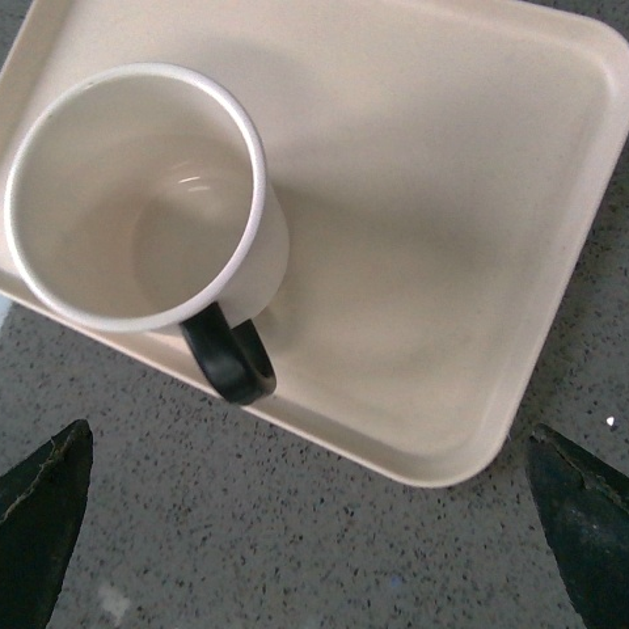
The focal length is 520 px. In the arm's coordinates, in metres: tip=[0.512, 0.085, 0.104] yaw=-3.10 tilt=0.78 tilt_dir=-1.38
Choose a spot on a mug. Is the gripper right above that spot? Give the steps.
Mug: at (142, 198)
Where the gripper would land: (327, 444)
Error right in the picture ~ -0.087 m
Error up in the picture ~ 0.116 m
Picture right, in the arm's axes = (cos(yaw), sin(yaw)) = (cos(-3.10), sin(-3.10)) = (-0.999, -0.042)
Picture up, in the arm's axes = (-sin(yaw), cos(yaw)) = (0.042, -0.999)
Move = error right * picture right + error up * picture up = -0.087 * (-0.999, -0.042) + 0.116 * (0.042, -0.999) = (0.092, -0.112) m
New position = tip + move = (0.512, 0.085) + (0.092, -0.112) = (0.604, -0.027) m
Length of the move = sqrt(0.092**2 + (-0.112)**2) = 0.145 m
Lined up (within 0.02 m)? 0.145 >= 0.02, so no
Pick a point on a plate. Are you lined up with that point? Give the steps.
Plate: at (476, 262)
Where the gripper would land: (327, 444)
Error right in the picture ~ 0.069 m
Error up in the picture ~ 0.081 m
Picture right, in the arm's axes = (cos(yaw), sin(yaw)) = (cos(-3.10), sin(-3.10)) = (-0.999, -0.042)
Picture up, in the arm's axes = (-sin(yaw), cos(yaw)) = (0.042, -0.999)
Move = error right * picture right + error up * picture up = 0.069 * (-0.999, -0.042) + 0.081 * (0.042, -0.999) = (-0.066, -0.084) m
New position = tip + move = (0.512, 0.085) + (-0.066, -0.084) = (0.446, 0.001) m
Length of the move = sqrt((-0.066)**2 + (-0.084)**2) = 0.107 m
Lined up (within 0.02 m)? 0.107 >= 0.02, so no
